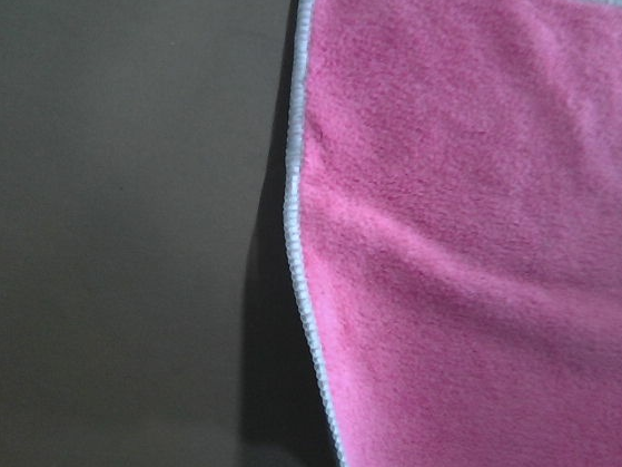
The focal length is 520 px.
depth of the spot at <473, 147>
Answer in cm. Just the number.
24.4
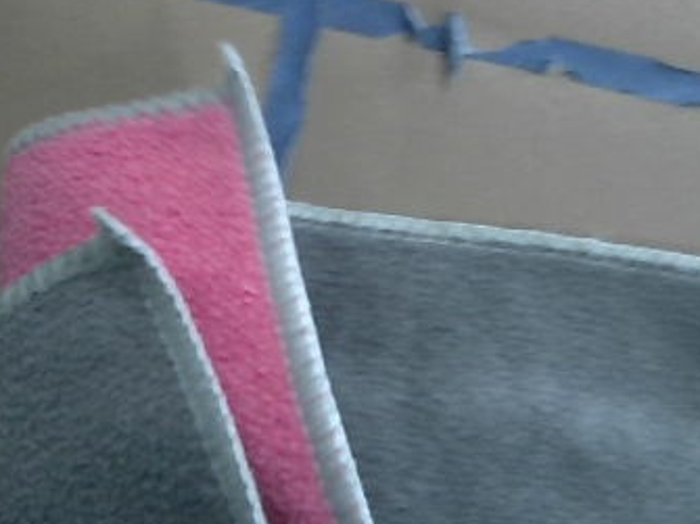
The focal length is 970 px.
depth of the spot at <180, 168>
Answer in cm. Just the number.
18.4
